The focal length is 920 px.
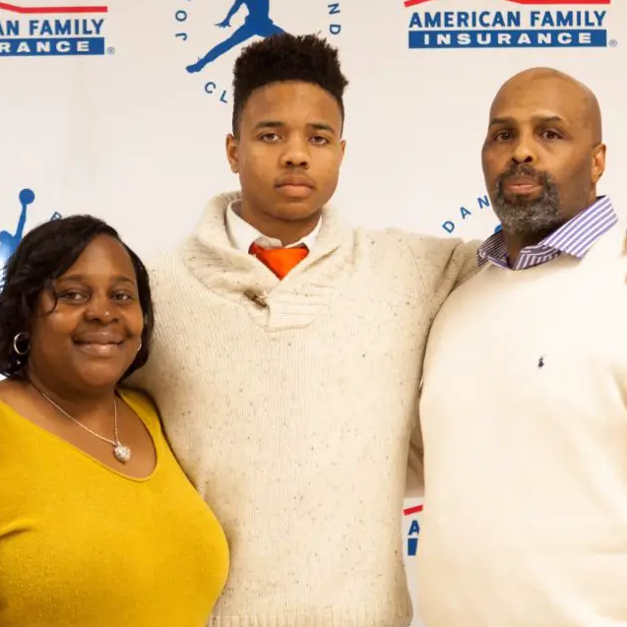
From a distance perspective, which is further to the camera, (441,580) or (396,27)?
(396,27)

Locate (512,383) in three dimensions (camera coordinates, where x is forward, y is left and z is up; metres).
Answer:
(1.30, -0.28, -0.10)

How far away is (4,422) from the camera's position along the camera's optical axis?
1.21 meters

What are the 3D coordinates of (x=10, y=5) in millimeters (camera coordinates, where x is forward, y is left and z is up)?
(2307, 763, 775)

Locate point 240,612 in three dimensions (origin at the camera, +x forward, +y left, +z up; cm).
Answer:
(139, 11, -45)

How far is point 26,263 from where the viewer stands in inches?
51.1

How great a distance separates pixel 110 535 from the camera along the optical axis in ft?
3.92

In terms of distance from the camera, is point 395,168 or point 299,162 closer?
point 299,162

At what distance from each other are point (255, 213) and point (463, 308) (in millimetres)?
374

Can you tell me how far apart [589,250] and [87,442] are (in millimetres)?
771

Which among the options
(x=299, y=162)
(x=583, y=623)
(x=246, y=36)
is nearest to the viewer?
(x=583, y=623)

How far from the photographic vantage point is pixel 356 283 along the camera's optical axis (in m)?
1.48

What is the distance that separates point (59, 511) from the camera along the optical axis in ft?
3.85

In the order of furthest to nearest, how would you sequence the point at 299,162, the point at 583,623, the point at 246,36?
the point at 246,36, the point at 299,162, the point at 583,623

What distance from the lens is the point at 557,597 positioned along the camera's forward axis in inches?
48.8

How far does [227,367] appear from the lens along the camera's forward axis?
4.64ft

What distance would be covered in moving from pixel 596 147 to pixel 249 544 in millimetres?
818

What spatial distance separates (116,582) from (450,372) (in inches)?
22.4

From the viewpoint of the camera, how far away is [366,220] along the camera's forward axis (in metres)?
2.32

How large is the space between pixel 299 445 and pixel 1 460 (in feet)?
1.44

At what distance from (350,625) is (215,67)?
57.5 inches

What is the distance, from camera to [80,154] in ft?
7.54

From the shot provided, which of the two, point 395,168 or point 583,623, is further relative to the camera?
point 395,168
